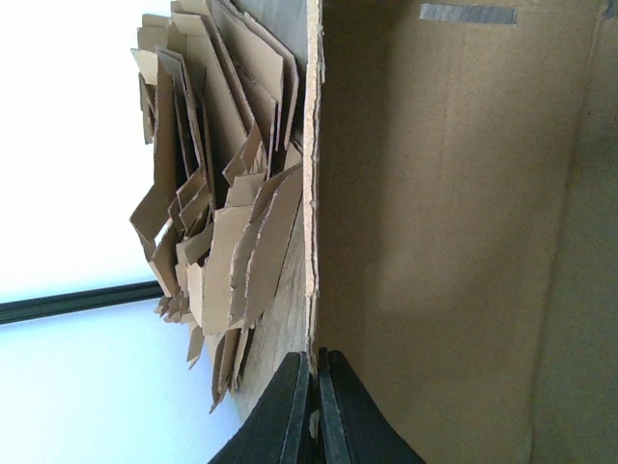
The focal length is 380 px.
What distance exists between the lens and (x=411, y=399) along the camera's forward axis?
0.141m

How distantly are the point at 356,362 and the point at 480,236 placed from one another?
2.45 inches

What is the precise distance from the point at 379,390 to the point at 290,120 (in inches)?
8.79

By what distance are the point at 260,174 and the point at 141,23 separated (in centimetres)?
34.5

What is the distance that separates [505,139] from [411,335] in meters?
0.075

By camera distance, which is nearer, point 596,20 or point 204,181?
point 596,20

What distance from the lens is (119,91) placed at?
554 millimetres

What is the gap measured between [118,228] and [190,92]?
39.1cm

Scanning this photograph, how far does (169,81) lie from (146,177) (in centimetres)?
28.8

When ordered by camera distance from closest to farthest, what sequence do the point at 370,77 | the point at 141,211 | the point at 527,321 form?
the point at 370,77 → the point at 527,321 → the point at 141,211

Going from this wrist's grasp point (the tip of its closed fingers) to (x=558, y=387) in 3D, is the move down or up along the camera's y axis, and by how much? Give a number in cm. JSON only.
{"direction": "down", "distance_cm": 2.4}

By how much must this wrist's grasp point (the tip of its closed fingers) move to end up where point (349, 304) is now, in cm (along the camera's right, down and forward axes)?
(1.2, -1.1, 3.5)

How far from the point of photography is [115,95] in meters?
0.555

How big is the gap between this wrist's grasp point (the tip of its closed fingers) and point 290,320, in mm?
304

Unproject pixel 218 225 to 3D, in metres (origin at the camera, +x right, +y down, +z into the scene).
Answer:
(-0.079, -0.008, 0.316)

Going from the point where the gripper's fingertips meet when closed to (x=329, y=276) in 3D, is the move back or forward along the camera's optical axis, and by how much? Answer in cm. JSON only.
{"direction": "forward", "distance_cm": 3.2}

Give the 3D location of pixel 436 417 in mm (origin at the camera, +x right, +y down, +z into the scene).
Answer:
(48, 70, 145)

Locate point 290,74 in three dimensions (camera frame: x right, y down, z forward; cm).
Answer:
(-1.8, -12.9, 30.4)

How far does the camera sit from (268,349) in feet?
1.514

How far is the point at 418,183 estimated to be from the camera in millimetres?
127

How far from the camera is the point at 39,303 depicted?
73.4cm

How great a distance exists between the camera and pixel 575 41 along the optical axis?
0.122 metres

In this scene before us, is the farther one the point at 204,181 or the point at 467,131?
the point at 204,181

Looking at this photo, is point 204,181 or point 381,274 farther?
point 204,181

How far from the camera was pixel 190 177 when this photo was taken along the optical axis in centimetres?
34.8

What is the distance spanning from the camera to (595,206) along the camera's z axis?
125 millimetres

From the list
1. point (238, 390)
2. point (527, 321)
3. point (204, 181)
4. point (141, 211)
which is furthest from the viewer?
point (238, 390)
